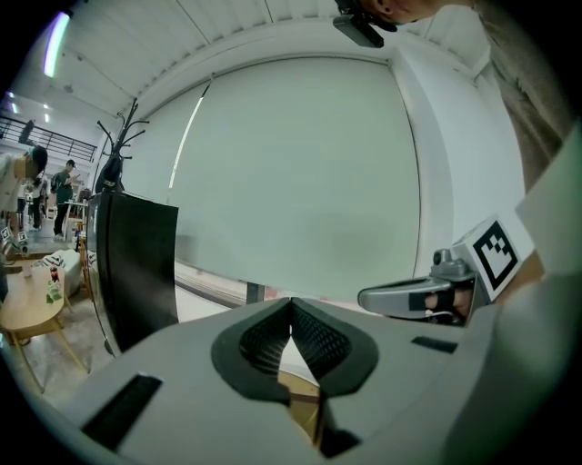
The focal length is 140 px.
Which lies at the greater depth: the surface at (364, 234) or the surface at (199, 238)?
The surface at (199, 238)
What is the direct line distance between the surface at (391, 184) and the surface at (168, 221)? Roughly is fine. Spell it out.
One hundred nineteen centimetres
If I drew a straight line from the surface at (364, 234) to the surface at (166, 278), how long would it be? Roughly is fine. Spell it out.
One hundred six centimetres
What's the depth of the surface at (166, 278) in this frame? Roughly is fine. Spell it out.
Fifty-six centimetres
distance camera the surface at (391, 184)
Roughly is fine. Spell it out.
Sixty-three centimetres
